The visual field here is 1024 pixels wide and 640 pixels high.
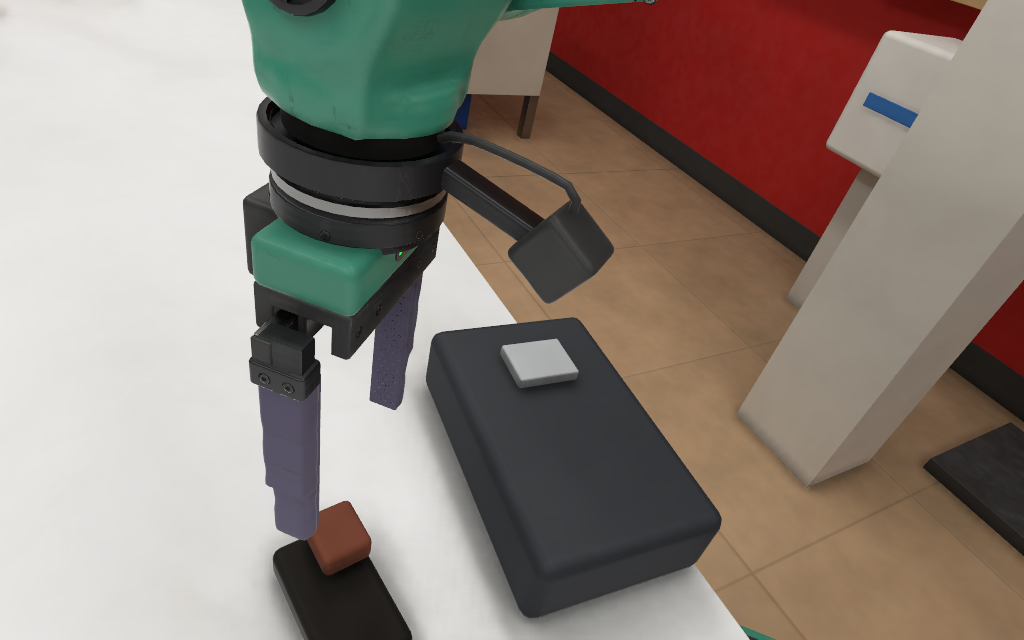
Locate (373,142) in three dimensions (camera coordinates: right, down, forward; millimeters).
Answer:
(-43, -55, 192)

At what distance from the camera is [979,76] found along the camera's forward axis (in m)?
1.111

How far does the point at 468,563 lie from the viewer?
0.408 meters

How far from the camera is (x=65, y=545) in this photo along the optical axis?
14.45 inches

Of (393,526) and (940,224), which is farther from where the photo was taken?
(940,224)

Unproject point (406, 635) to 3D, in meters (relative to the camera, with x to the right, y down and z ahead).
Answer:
(-0.059, 0.176, 0.345)

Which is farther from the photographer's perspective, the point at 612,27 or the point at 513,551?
the point at 612,27

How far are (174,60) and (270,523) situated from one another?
87.1 centimetres

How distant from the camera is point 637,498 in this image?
40.2 cm

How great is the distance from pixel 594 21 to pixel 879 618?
3.210 meters

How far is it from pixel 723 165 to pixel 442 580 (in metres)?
2.810

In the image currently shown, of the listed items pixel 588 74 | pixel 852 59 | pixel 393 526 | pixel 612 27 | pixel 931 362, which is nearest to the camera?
pixel 393 526

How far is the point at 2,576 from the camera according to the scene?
347 millimetres

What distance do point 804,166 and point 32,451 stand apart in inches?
105.26

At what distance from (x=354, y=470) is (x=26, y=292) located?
0.331 metres

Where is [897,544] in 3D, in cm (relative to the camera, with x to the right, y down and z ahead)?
(91.9, 53.5, 147.5)

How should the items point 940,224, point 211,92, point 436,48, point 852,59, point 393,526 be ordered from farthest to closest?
point 852,59, point 940,224, point 211,92, point 393,526, point 436,48

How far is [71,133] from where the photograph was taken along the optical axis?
2.423ft

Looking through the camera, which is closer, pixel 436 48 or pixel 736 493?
pixel 436 48

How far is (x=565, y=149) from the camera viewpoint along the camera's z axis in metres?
3.005

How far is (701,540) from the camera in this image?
405 millimetres

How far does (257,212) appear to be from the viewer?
230 millimetres

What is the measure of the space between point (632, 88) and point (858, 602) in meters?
2.713
